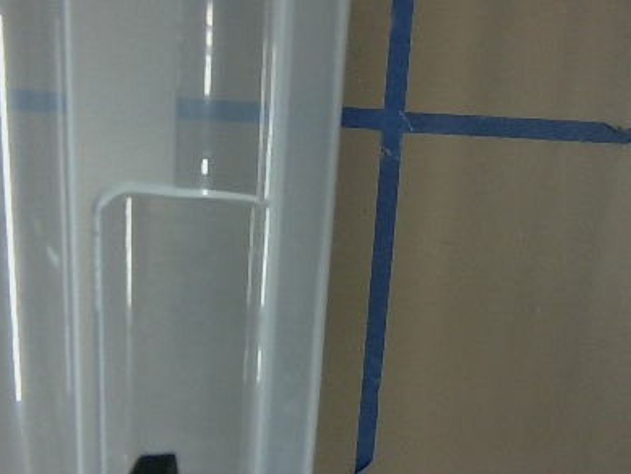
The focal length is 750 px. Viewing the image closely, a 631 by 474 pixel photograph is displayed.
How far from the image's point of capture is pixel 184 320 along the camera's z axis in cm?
39.8

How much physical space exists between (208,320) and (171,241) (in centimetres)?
4.7

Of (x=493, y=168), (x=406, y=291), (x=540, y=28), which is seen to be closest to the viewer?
(x=540, y=28)

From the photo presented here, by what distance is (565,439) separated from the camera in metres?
0.421

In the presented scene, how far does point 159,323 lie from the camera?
399 mm

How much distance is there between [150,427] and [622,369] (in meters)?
0.258

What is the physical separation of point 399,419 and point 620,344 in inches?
4.92

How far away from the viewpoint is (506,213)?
0.375 metres

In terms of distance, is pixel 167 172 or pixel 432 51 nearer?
pixel 432 51

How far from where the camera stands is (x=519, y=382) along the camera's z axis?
1.340 ft

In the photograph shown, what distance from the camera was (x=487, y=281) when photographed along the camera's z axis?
38.8cm

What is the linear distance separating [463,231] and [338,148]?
7.6cm

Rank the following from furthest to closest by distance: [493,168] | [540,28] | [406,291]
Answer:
[406,291]
[493,168]
[540,28]

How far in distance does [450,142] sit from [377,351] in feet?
0.389

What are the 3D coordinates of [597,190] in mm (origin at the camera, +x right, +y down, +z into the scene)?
(141, -23, 370)

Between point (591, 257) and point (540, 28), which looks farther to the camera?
point (591, 257)

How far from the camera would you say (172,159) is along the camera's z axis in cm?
36.8

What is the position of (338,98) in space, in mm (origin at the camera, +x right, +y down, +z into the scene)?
(11, -66, 356)

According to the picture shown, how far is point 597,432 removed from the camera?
1.373 ft

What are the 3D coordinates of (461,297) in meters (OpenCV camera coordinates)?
(0.076, 0.032, 0.391)

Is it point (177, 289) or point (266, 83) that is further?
point (177, 289)

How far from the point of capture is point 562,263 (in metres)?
0.384
